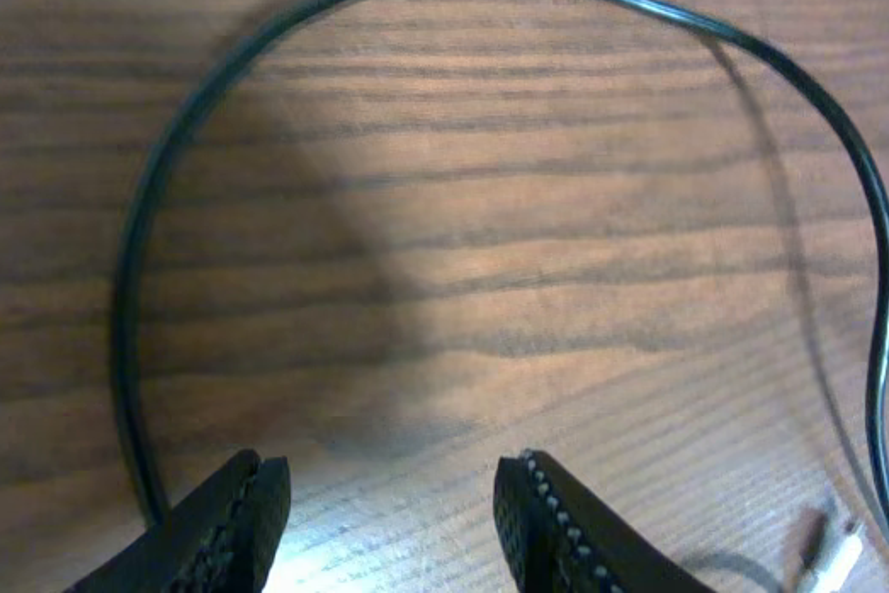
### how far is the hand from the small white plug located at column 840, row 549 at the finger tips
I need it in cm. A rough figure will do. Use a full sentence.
The distance from the fingertips to the small white plug located at column 840, row 549 is 19 cm.

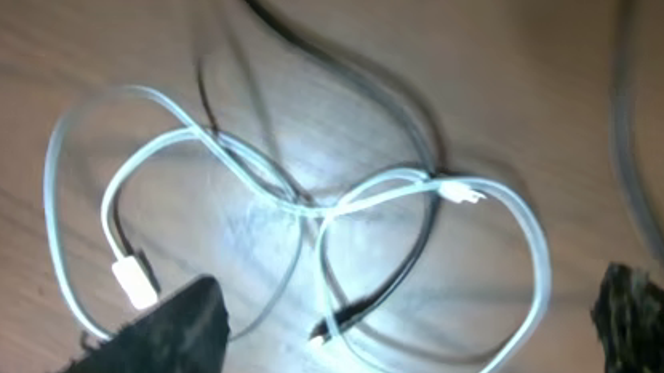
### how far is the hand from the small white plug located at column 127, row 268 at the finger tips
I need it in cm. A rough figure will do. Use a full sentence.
The distance from the fingertips to the small white plug located at column 127, row 268 is 24 cm.

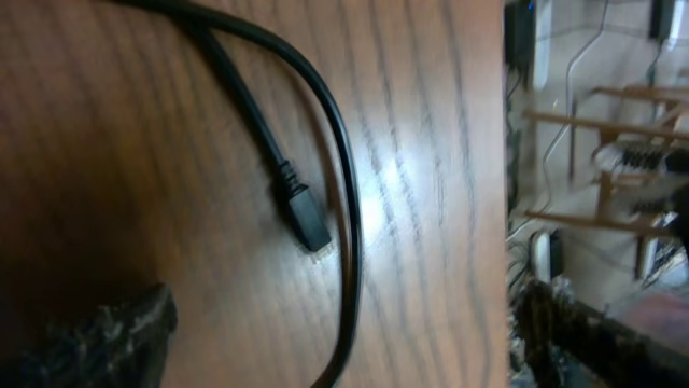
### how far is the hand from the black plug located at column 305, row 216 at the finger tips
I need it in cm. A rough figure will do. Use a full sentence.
The distance from the fingertips to the black plug located at column 305, row 216 is 3 cm.

